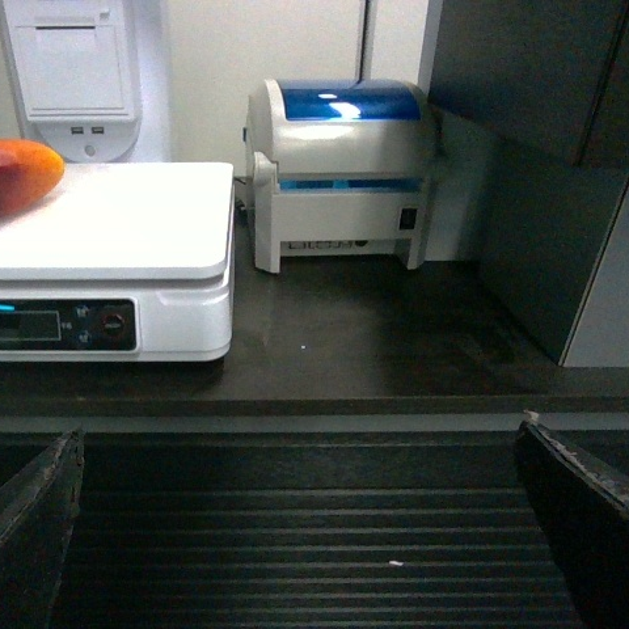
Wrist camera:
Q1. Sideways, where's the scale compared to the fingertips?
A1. Left 16.0 centimeters

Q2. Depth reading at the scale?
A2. About 34.8 centimeters

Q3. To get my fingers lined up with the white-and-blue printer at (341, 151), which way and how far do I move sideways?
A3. Right 7.3 centimeters

